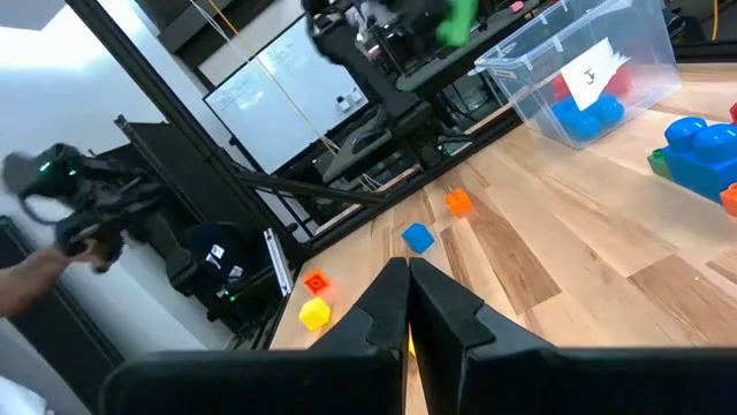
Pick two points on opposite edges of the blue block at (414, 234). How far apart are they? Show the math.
True size ~ 3.9 cm
Edge pixels: (408, 227), (427, 247)
Size in pixels = sqrt((427 - 408)**2 + (247 - 227)**2) = 28 px
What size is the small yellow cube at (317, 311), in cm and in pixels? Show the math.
True size ~ 4.2 cm
Edge pixels: (303, 322), (327, 304)
Size in pixels = sqrt((327 - 303)**2 + (322 - 304)**2) = 30 px
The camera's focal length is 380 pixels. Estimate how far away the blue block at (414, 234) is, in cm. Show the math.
Distance = focal length * true size / size in pixels = 380 * 3.9 / 28 = 52.9 cm
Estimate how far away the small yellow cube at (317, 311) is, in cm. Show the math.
Distance = focal length * true size / size in pixels = 380 * 4.2 / 30 = 53.2 cm
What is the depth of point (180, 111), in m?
0.708
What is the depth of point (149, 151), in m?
2.536
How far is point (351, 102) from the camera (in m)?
3.346
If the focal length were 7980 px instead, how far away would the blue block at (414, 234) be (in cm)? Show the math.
Distance = focal length * true size / size in pixels = 7980 * 3.9 / 28 = 1111.5 cm
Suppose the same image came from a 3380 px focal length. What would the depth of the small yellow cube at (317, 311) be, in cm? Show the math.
Distance = focal length * true size / size in pixels = 3380 * 4.2 / 30 = 473.2 cm
